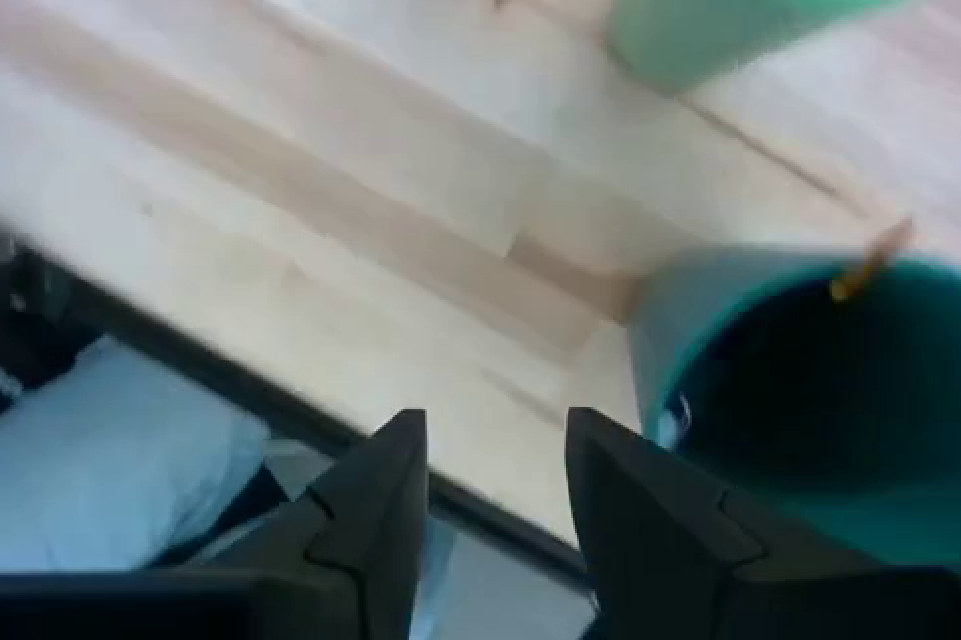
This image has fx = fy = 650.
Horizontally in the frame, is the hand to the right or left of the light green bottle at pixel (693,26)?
Left.
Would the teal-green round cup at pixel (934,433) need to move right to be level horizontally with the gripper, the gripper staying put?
No.
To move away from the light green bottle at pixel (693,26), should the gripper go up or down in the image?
Down.
